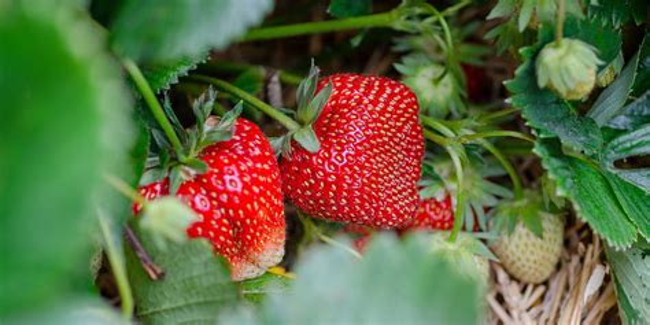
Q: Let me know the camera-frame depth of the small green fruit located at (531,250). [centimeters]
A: 46.3
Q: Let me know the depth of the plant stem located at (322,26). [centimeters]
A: 47.6
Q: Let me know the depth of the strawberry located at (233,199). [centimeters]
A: 39.3
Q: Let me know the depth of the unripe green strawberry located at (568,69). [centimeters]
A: 38.6
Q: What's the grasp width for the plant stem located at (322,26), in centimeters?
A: 0.3
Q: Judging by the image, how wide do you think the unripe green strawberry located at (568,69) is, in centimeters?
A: 1.5
